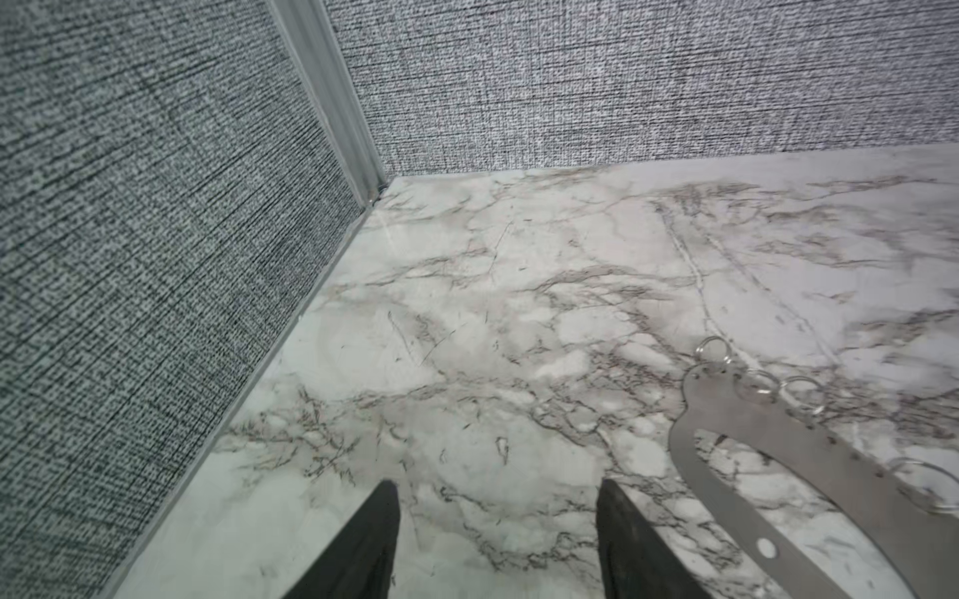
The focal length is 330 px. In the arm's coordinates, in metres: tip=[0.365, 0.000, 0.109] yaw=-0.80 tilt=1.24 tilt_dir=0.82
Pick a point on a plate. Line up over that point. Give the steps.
Plate: pixel (810, 445)
Where the gripper would land: (517, 571)
Offset right in the image ≈ 0.166 m
Offset up in the image ≈ 0.048 m
Image right, in the arm's axes = (cos(yaw), sin(yaw)) = (cos(-0.80), sin(-0.80)) = (0.697, -0.717)
Image up, in the arm's axes = (-sin(yaw), cos(yaw)) = (0.717, 0.697)
Move = offset right × image right + offset up × image up = 0.166 × (0.697, -0.717) + 0.048 × (0.717, 0.697) = (0.150, -0.086) m
Target = tip + move = (0.365, 0.000) + (0.150, -0.086) = (0.515, -0.086) m
Length of the move = √(0.150² + (-0.086)²) = 0.173 m
Lined up before the move (within 0.02 m)? 0.173 ≥ 0.02, so no
